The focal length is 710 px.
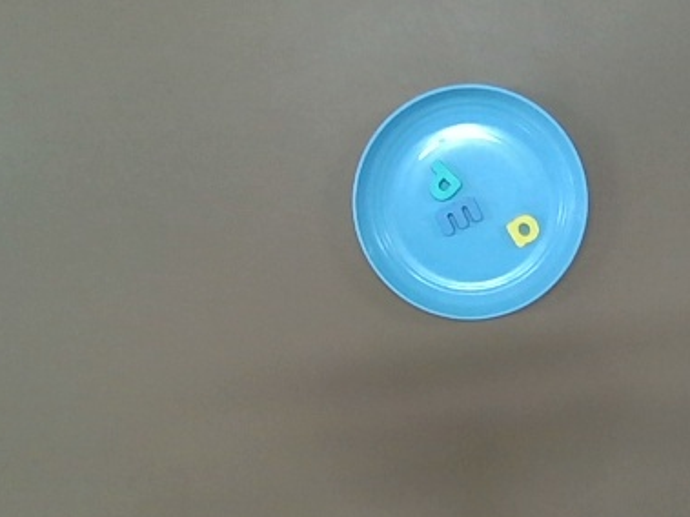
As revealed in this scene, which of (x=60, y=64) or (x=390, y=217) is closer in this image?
(x=390, y=217)

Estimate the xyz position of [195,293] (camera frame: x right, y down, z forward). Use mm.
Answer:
(-135, 33, 668)

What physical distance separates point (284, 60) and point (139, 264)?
22.8 cm

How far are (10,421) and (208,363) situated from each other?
21.2 cm

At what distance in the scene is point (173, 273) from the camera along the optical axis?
0.668 m

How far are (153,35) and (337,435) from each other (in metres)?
0.392

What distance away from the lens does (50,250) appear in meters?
0.687

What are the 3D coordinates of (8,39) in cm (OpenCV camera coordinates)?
(-29.2, -19.1, 66.2)

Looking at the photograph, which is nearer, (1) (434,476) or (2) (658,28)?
(2) (658,28)

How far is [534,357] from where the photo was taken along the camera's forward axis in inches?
24.37

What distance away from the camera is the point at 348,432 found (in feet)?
2.172

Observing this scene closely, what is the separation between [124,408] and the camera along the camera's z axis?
69.9 cm

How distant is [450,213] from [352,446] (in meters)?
0.239

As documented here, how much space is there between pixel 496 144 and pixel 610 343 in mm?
204

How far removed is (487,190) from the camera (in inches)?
23.60

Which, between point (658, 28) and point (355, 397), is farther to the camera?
point (355, 397)

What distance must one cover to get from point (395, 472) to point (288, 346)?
0.156 metres

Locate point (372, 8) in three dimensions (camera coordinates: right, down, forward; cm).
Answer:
(2.4, -20.9, 60.0)

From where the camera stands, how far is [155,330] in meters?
0.680

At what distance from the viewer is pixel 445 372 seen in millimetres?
636

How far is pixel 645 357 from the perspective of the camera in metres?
0.601
